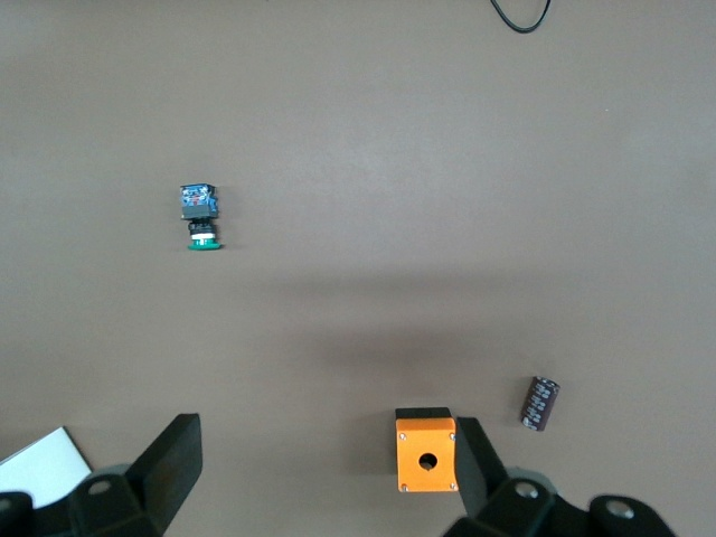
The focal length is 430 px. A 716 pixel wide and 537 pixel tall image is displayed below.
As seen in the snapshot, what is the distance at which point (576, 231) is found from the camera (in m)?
0.531

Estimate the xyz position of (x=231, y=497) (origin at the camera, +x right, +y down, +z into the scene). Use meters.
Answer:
(-0.180, 0.316, 0.597)

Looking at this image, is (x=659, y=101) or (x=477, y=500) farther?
(x=659, y=101)

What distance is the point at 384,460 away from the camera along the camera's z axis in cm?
58.0

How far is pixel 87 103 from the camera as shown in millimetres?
535

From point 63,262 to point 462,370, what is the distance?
54.0 centimetres

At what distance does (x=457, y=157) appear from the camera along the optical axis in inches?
20.68

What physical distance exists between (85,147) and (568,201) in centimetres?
60.7

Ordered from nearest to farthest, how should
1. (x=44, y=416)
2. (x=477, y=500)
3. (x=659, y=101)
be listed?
(x=477, y=500)
(x=659, y=101)
(x=44, y=416)

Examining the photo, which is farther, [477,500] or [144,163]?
[144,163]

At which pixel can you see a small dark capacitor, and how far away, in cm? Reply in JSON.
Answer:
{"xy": [540, 402], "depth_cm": 53.5}

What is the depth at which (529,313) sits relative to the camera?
547mm

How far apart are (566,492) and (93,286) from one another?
0.687 metres

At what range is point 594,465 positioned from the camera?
0.569 m

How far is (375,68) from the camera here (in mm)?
516

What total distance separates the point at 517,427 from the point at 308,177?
42.2 cm

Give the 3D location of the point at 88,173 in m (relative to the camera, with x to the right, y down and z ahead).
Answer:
(-0.346, -0.123, 0.546)

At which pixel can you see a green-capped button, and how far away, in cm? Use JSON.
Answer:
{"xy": [203, 214], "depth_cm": 51.6}

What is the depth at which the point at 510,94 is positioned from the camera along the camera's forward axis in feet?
1.685
